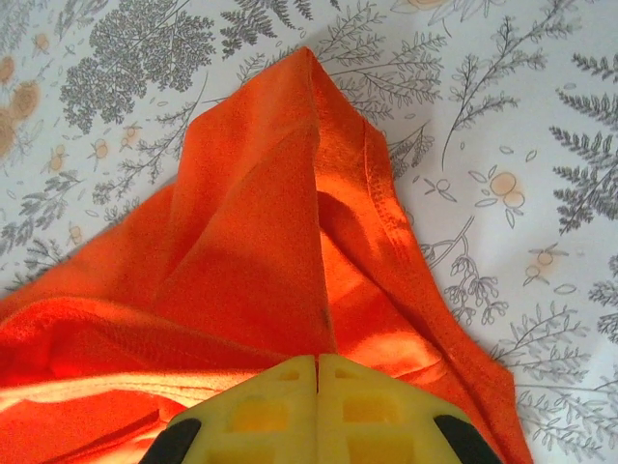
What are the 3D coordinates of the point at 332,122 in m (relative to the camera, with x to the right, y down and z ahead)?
(0.011, -0.058, 0.200)

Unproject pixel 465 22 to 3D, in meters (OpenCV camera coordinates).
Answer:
(0.086, -0.116, 0.207)

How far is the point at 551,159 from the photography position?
0.629ft

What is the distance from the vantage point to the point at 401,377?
0.201 meters

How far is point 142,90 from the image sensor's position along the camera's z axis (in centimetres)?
27.6

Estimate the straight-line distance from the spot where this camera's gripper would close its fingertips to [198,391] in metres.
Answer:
0.071

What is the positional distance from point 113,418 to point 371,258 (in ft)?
0.720

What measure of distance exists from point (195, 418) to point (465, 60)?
218 millimetres

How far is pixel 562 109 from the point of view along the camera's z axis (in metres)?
0.191

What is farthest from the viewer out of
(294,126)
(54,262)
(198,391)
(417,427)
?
(54,262)

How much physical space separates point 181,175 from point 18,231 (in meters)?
0.177

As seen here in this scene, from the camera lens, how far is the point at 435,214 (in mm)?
208

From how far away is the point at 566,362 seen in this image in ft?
0.610

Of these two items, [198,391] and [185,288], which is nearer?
[198,391]

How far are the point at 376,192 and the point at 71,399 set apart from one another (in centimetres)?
26.9

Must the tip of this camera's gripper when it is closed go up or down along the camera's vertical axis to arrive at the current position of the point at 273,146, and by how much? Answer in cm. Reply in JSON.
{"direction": "up", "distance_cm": 7.7}

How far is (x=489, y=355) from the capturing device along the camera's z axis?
19.7 centimetres

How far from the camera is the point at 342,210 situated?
0.696ft

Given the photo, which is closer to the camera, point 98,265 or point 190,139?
point 190,139

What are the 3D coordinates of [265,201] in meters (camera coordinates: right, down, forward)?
(-0.020, -0.013, 0.165)

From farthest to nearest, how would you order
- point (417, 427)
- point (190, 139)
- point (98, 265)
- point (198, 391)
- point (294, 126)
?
point (98, 265), point (190, 139), point (294, 126), point (198, 391), point (417, 427)

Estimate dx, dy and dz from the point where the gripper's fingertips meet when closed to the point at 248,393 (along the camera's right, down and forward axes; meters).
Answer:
(-0.013, -0.005, -0.022)

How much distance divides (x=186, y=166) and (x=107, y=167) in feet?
0.281

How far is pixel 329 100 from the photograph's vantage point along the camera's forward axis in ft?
0.662

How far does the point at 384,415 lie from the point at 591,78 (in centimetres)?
20.5

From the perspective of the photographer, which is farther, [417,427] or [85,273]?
[85,273]

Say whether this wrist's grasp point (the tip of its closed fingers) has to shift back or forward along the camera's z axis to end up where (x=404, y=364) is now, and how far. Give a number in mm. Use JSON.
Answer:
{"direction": "forward", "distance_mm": 107}
